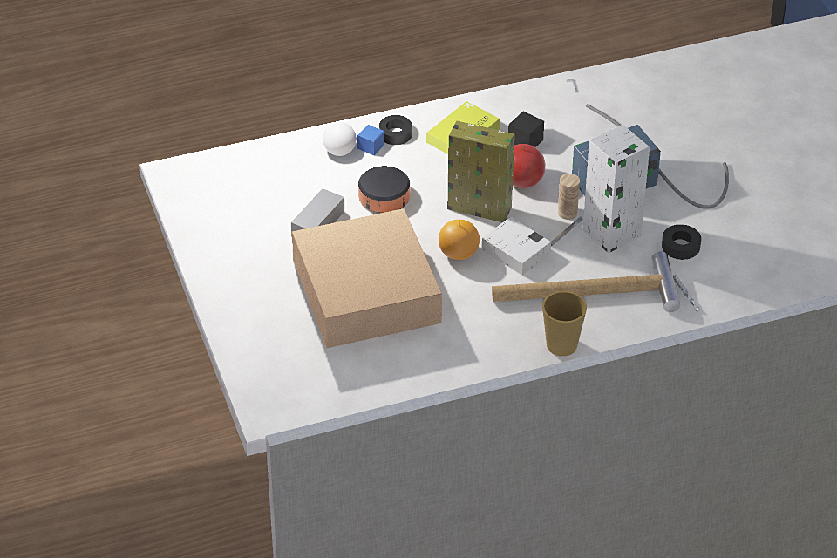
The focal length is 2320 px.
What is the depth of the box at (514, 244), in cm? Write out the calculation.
Physical size ~ 9.5 cm
Opposite edges: (491, 230), (540, 261)
Size in the image = sqrt((540 - 491)**2 + (261 - 230)**2) = 58 px
Distance from the camera = focal length * physical size / size in the image = 2320 * 9.5 / 58 = 380.0 cm
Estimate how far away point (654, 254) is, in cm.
368.8
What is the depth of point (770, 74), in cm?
404.6
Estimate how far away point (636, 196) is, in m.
3.673
